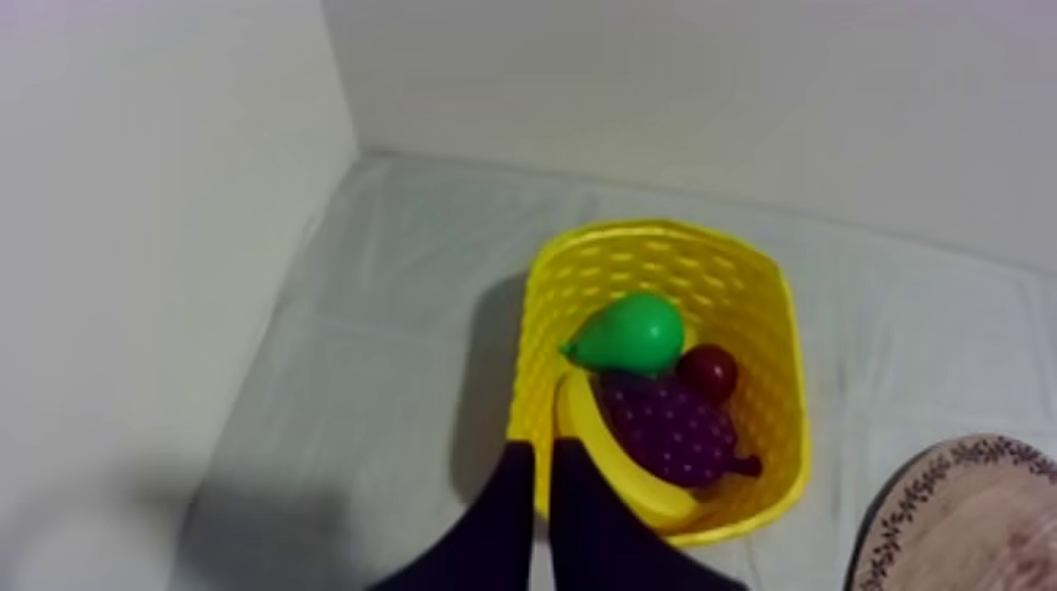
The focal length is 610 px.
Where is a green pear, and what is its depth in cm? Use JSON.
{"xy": [629, 334], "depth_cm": 46.8}
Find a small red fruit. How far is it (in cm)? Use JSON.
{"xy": [710, 370], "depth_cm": 45.2}
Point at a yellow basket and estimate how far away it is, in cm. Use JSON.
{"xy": [661, 238], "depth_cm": 46.5}
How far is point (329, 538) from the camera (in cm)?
43.7
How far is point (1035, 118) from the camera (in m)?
0.429
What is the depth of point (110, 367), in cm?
34.2
